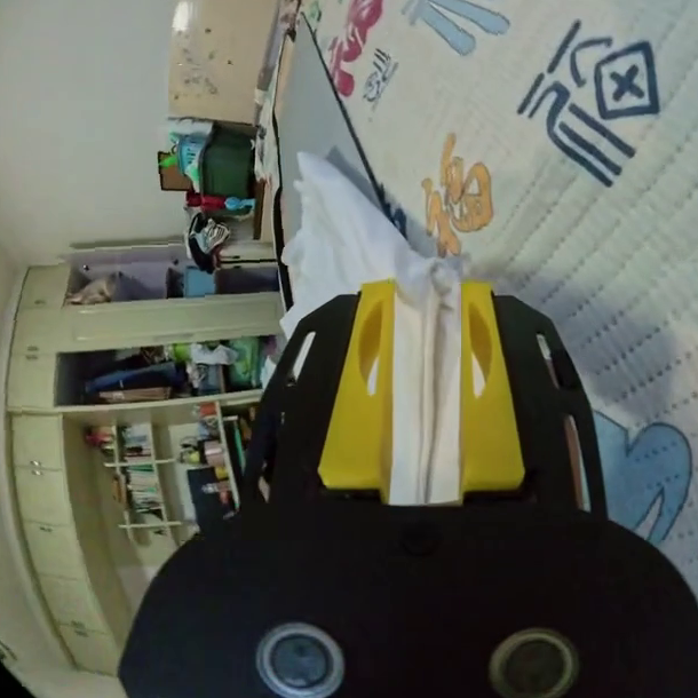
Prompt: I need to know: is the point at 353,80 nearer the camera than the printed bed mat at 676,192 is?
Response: no

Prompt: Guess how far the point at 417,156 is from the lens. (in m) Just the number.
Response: 0.204

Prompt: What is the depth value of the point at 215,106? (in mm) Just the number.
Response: 1599

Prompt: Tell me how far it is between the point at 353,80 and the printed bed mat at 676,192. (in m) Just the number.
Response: 0.380

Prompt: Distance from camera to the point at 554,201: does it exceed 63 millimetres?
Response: yes

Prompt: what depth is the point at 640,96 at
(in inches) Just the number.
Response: 2.3

